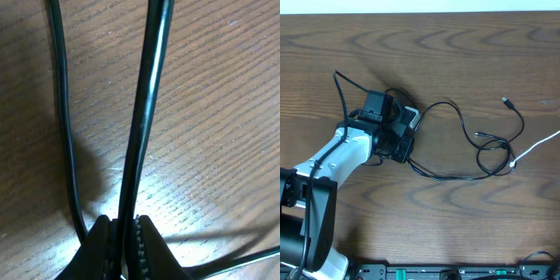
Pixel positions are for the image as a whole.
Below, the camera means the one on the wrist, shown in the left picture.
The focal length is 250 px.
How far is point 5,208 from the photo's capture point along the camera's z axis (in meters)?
0.100

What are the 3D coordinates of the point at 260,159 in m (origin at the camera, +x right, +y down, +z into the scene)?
(0.068, 0.011, 0.146)

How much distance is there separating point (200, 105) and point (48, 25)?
0.079 m

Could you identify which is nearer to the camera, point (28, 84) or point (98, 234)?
point (98, 234)

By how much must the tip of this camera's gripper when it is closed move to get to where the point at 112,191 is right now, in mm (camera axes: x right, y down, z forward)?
(-6, -10, 21)

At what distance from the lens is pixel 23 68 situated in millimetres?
98

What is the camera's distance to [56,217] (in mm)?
108

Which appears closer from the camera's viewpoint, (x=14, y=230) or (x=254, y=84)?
(x=14, y=230)

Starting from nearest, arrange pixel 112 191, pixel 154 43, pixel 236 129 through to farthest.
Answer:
pixel 154 43, pixel 112 191, pixel 236 129

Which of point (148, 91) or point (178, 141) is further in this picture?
point (178, 141)

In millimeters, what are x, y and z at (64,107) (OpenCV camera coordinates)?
(-32, -14, 104)

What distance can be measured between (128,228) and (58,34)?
0.264 feet

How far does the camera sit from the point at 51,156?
0.345 feet

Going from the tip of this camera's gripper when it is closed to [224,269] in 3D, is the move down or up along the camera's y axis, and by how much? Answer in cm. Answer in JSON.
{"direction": "down", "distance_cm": 3.9}

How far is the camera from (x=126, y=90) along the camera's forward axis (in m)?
0.114

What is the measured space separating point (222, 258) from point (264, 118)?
0.082 meters

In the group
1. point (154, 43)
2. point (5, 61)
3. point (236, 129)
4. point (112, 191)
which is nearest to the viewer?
point (154, 43)

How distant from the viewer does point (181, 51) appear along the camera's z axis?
12.2 cm

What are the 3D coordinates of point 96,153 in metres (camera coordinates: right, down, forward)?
(-0.020, 0.006, 0.112)

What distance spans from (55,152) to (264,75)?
0.385ft

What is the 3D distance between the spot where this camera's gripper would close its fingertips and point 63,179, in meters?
0.034

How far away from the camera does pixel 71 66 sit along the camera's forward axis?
0.105 meters

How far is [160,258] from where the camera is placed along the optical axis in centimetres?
6.4

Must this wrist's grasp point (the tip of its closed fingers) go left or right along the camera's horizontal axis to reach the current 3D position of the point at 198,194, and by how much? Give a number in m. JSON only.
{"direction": "right", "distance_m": 0.037}

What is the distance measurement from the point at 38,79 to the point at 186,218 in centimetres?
9.8

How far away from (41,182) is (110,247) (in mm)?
43

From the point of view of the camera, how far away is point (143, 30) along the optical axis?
0.376 ft
